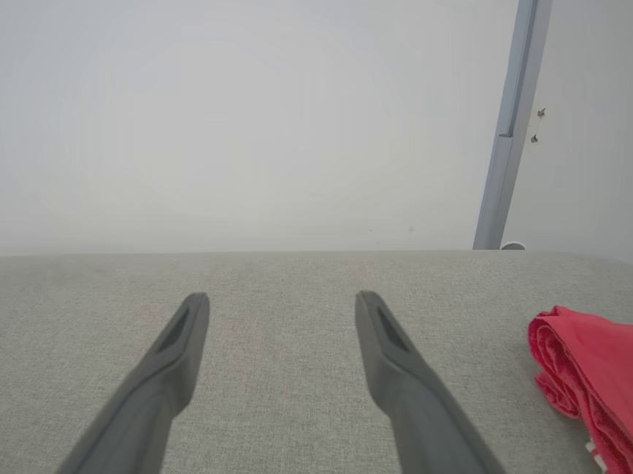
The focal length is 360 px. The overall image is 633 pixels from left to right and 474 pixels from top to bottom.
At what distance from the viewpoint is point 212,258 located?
1.457ft

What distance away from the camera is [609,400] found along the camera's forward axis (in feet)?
0.673

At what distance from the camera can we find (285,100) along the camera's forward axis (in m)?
0.557

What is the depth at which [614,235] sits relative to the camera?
694 millimetres

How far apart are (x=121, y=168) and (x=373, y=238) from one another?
1.494ft

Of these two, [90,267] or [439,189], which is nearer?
[90,267]

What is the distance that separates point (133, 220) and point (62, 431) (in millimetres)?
462

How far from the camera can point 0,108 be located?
526mm

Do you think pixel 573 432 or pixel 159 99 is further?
pixel 159 99

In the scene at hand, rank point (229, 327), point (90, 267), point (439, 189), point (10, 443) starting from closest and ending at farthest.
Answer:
point (10, 443), point (229, 327), point (90, 267), point (439, 189)

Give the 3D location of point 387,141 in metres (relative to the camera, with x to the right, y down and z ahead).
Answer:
(0.110, -0.151, 0.590)

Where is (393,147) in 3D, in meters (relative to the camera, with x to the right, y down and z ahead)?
(0.120, -0.142, 0.595)

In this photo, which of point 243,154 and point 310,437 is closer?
point 310,437

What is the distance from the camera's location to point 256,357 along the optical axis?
11.16 inches

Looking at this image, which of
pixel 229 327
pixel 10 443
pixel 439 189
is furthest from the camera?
pixel 439 189

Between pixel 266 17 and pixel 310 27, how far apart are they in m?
0.063

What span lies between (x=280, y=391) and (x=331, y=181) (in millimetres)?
415

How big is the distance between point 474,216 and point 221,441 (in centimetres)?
56.3

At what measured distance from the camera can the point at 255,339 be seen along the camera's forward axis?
30.2 centimetres

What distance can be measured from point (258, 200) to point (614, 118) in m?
0.570

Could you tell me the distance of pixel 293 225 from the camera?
64.8 cm

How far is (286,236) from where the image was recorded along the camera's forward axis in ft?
2.154

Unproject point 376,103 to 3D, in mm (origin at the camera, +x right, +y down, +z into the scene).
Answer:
(89, -202, 565)
